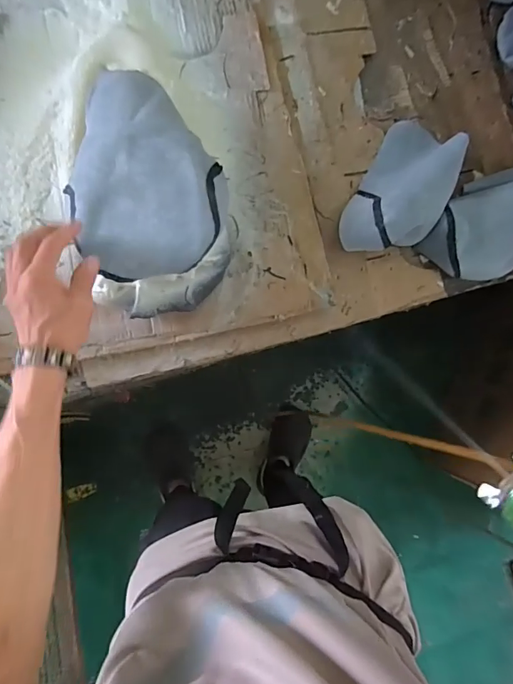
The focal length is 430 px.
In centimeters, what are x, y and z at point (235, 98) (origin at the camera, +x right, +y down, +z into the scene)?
(-3.3, -38.8, 68.5)

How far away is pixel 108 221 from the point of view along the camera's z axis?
1.669 ft

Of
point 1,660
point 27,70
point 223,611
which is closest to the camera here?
point 1,660

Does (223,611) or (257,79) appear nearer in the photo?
(223,611)

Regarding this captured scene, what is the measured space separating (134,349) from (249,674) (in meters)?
0.458

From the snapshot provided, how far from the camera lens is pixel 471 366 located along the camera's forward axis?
52.15 inches

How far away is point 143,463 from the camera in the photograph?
1.386m

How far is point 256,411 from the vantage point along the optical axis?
4.650 feet

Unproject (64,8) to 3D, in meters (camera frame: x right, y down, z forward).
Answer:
(-0.306, -0.530, 0.684)

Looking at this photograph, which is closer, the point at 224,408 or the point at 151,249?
the point at 151,249

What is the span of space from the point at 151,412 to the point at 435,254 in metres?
1.015

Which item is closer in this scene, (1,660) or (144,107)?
(1,660)

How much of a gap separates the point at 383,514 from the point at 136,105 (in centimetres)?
137.5

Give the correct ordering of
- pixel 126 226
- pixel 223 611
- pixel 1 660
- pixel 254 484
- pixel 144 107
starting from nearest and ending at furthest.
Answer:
pixel 1 660 < pixel 223 611 < pixel 126 226 < pixel 144 107 < pixel 254 484

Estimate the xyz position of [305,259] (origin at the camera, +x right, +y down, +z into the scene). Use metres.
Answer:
(0.076, -0.128, 0.667)

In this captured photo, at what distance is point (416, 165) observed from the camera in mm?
674

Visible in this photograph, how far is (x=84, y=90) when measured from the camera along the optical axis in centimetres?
64.1

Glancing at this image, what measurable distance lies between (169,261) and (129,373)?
24.0 centimetres

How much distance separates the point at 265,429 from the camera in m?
1.421

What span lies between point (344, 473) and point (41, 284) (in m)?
1.211

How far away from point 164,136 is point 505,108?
0.663 metres

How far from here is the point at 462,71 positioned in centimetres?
80.5

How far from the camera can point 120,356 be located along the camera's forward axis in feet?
2.231
